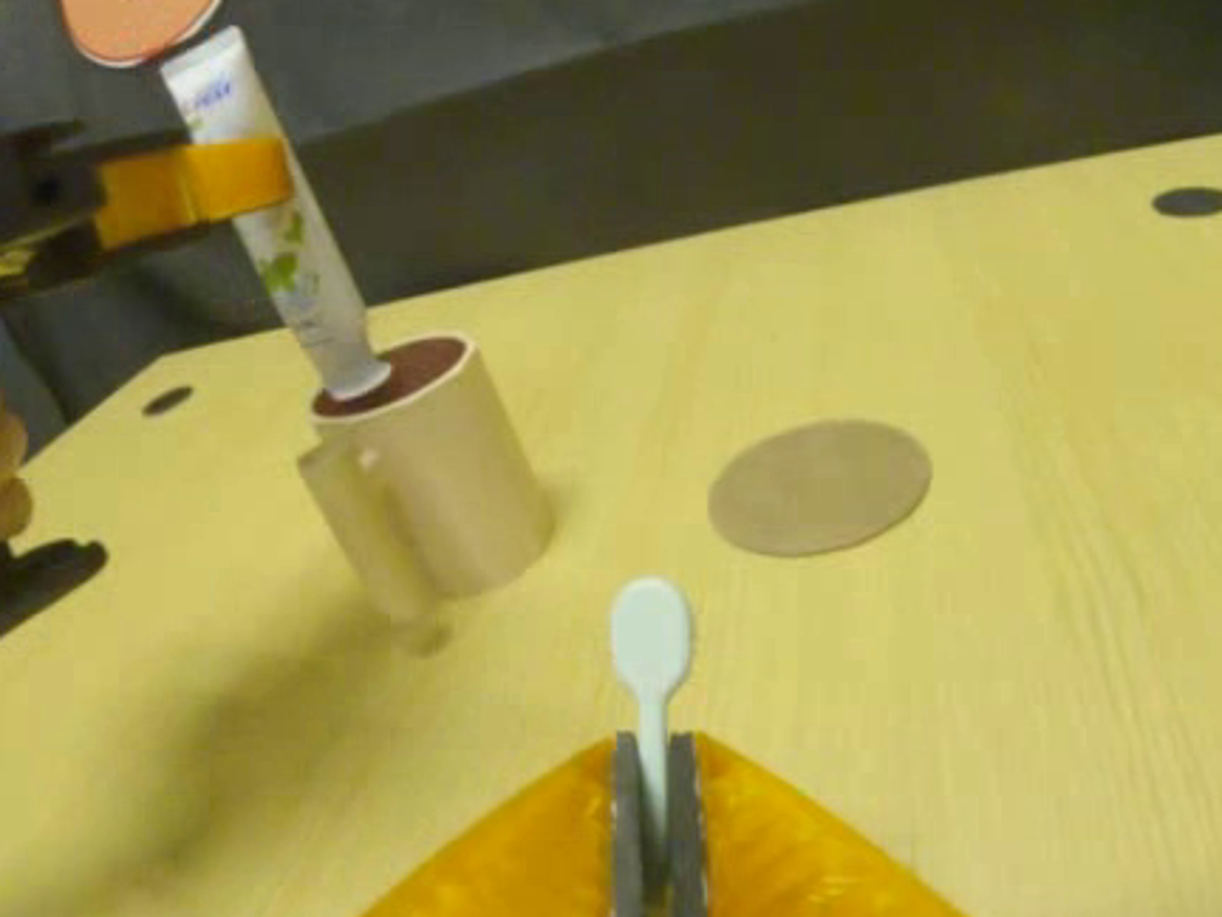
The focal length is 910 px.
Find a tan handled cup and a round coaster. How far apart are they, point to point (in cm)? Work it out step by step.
Tan handled cup: at (417, 471), depth ≈ 34.2 cm
Round coaster: at (818, 485), depth ≈ 37.8 cm
Difference in the image plane ≈ 16.3 cm
Depth difference = 37.8 - 34.2 = 3.6 cm
Total distance = sqrt(difference in the image plane^2 + depth difference^2) = sqrt(16.3^2 + 3.6^2) = 16.7 cm
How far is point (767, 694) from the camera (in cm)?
27.4
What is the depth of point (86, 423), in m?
0.812
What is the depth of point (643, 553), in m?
0.370
